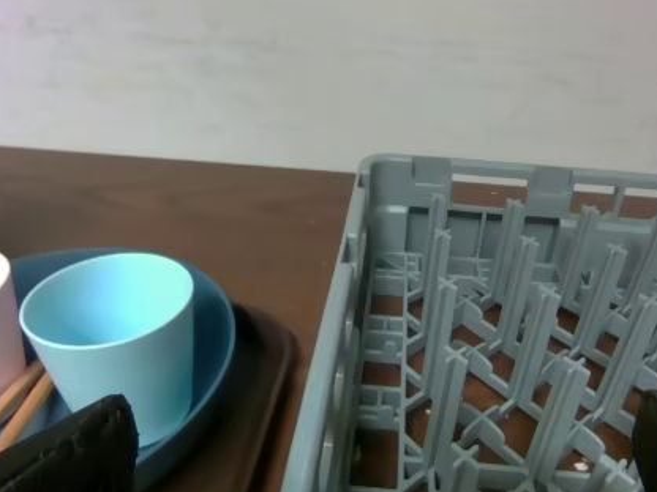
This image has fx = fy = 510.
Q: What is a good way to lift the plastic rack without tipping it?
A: Hold it by opposite outer edges and lift it evenly, keeping it level.
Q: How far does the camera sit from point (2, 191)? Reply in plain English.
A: 56.0 cm from the camera.
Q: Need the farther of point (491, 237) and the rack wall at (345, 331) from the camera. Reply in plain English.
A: Point (491, 237) is farther.
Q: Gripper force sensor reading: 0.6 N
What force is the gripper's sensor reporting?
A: The gripper's force sensor reports 0.6 N.
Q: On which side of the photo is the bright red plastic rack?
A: The plastic rack is grey, not red, and it is on the right.
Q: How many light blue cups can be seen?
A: There is one light blue cup.
